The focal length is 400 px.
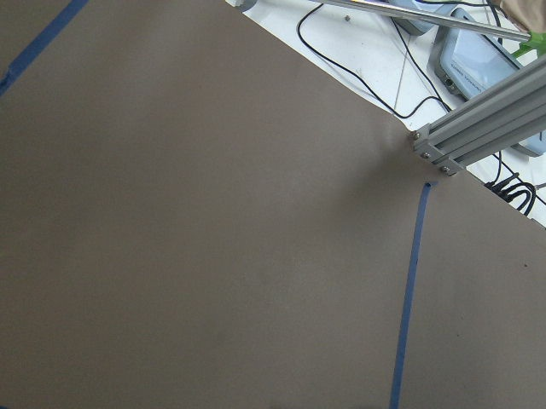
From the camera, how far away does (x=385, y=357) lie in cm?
36.7

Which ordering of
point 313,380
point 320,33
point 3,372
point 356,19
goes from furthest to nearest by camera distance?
point 356,19
point 320,33
point 313,380
point 3,372

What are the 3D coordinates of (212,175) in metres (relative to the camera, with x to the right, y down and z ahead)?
(-0.053, -0.027, 0.343)

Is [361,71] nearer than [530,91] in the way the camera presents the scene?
No

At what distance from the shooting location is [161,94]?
346 millimetres

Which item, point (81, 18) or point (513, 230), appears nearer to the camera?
point (81, 18)

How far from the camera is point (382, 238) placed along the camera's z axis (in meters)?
0.41

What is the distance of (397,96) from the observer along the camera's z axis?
0.68 meters

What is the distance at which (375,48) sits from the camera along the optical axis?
0.69m

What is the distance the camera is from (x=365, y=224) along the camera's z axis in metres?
0.41

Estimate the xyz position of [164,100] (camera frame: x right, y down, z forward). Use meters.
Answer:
(-0.095, -0.092, 0.345)

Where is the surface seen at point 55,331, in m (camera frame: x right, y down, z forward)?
(-0.140, 0.080, 0.254)

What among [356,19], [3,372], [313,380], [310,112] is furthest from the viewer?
[356,19]

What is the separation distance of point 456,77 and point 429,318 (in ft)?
1.69

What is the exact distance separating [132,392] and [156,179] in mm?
156

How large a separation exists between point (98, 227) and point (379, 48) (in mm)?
596

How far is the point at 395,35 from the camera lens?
73.5 centimetres

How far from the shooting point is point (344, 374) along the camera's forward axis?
341 mm

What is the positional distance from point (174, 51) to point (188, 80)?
1.22 inches

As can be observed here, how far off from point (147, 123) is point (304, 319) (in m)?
0.21

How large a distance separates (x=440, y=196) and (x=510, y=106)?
12.9 cm

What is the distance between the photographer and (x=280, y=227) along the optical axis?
0.36 meters

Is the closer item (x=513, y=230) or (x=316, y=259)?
(x=316, y=259)
